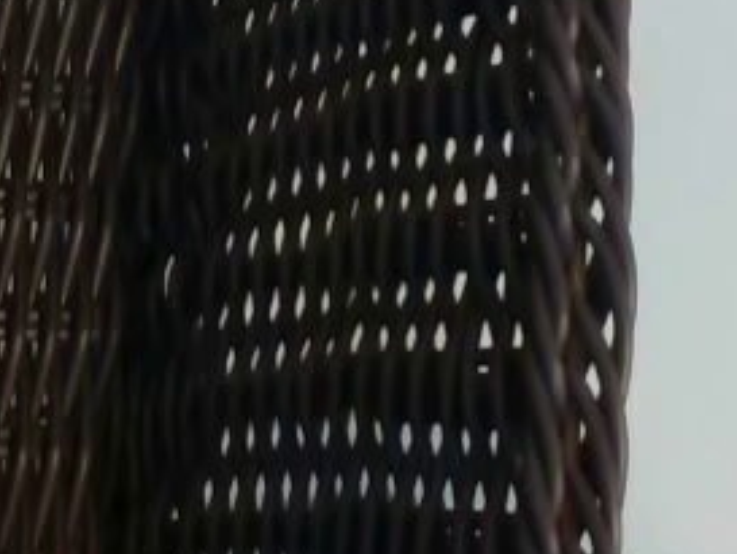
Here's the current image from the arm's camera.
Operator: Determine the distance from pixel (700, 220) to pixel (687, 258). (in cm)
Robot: approximately 0.9 cm
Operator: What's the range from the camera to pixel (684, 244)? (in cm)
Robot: approximately 30.9 cm
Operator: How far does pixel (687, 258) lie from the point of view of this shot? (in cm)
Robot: approximately 30.9 cm
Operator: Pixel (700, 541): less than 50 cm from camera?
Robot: yep
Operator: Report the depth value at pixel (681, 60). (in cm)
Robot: approximately 31.0 cm
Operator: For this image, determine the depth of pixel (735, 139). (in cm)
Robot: approximately 31.7 cm
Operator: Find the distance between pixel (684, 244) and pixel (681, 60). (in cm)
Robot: approximately 4.1 cm
